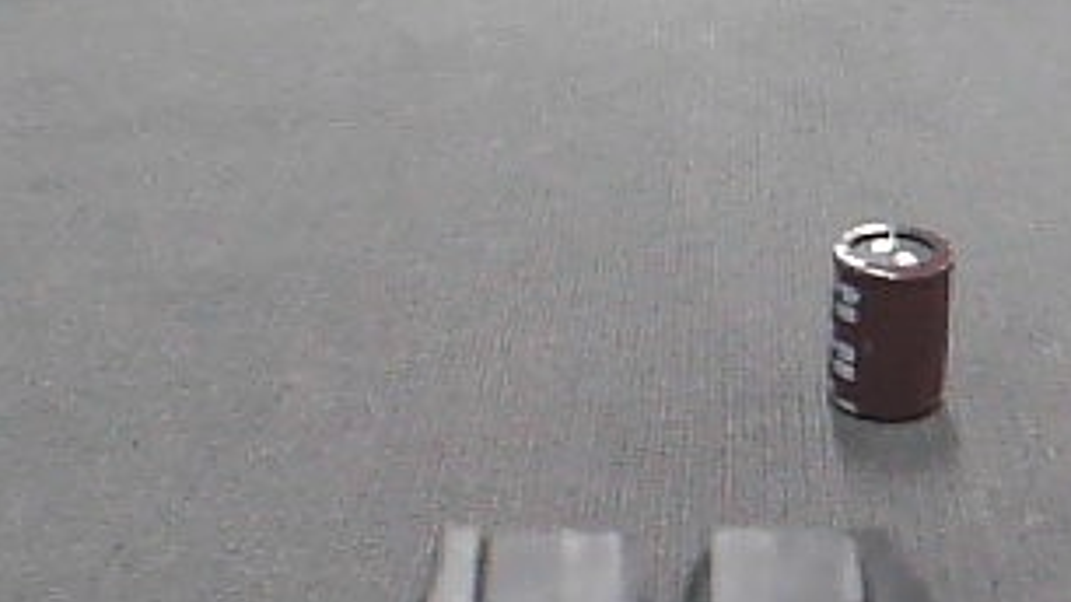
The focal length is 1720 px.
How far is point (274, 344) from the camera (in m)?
0.46
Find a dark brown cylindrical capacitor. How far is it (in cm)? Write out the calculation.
Location: (894, 271)
Endpoints: (886, 419), (894, 226)
Apparent size = sqrt((894 - 886)^2 + (419 - 226)^2) = 193 px
True size: about 4.8 cm
Depth = focal length * true size / apparent size = 1720 * 4.8 / 193 = 42.8 cm
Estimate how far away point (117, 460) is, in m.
0.41
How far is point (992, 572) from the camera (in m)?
0.38
